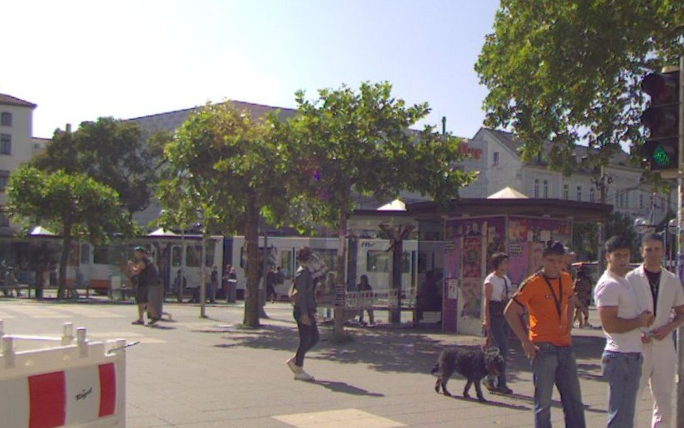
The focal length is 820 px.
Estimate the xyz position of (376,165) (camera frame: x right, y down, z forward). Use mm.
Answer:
(626, -832, 15035)

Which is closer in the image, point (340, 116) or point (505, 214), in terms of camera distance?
point (340, 116)

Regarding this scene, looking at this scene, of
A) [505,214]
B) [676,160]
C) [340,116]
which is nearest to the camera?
[676,160]

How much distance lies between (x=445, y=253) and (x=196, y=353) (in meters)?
7.40

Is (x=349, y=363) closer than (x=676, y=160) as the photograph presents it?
No

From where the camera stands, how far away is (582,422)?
786 centimetres

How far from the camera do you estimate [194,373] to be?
10869 mm

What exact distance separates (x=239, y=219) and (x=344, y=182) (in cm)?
417

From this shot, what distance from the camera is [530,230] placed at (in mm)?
17548

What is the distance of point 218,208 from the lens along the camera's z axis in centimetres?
1975

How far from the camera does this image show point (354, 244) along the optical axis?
3971 cm

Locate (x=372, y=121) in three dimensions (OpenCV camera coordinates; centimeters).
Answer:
(56, -165, 1541)

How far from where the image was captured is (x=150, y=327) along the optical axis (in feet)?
57.5

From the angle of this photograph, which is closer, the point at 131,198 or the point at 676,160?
the point at 676,160

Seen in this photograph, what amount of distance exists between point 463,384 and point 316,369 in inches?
90.8

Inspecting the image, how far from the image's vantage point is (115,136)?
65.1 meters

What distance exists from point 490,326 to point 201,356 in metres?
4.80

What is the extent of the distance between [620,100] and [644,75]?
21928 millimetres

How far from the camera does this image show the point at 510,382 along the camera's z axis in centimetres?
1047

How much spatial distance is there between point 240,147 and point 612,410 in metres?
11.5

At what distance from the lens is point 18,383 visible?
379cm

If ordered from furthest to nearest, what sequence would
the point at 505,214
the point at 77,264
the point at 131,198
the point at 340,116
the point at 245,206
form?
the point at 131,198, the point at 77,264, the point at 245,206, the point at 505,214, the point at 340,116

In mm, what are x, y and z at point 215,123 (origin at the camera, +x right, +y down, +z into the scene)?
(-2695, -1835, 17829)
